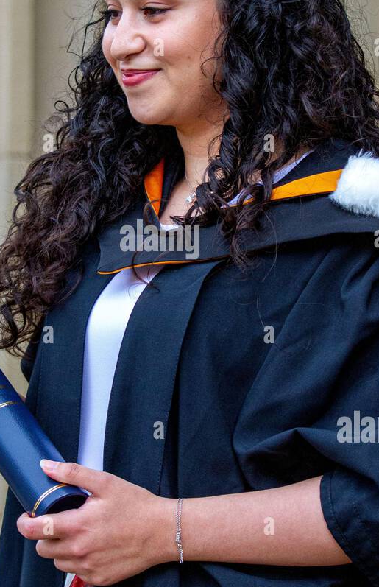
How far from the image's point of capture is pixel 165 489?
2443 millimetres

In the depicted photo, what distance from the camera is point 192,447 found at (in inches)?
95.6

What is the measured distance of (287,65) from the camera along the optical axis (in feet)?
8.94

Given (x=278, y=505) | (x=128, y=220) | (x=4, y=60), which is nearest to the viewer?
(x=278, y=505)

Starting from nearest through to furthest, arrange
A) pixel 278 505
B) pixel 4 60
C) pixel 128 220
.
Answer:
pixel 278 505, pixel 128 220, pixel 4 60

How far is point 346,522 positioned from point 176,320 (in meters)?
0.50

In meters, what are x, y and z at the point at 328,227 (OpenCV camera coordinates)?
(0.26, -0.12, 2.42)

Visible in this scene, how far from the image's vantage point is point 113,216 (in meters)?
2.84

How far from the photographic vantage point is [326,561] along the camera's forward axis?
7.53ft

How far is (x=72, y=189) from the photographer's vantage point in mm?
2949

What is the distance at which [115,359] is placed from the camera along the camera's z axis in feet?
8.49

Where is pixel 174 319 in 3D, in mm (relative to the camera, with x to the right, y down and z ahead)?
(-28, 48, 2464)

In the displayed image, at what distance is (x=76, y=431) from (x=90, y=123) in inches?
32.7

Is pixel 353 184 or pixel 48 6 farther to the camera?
pixel 48 6

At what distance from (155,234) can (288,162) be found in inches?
12.3

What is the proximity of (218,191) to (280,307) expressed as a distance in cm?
28

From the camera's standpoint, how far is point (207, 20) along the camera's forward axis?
8.60 ft

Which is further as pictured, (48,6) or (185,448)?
(48,6)

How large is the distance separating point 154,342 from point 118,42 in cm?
60

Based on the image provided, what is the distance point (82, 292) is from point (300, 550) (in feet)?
2.43

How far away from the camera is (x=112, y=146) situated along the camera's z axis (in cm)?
299

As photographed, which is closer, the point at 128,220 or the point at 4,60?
the point at 128,220

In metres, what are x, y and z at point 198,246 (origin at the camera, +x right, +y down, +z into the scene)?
(0.02, -0.09, 2.54)
